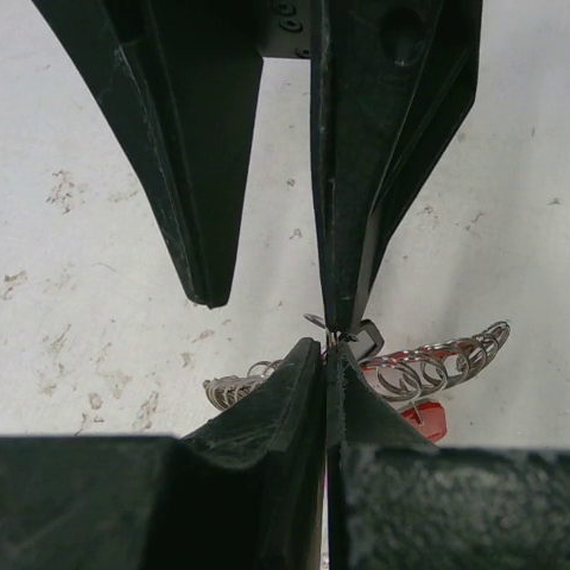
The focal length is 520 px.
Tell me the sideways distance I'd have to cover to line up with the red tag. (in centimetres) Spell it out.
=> Right by four centimetres
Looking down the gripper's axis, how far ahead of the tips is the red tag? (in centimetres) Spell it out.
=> Three centimetres
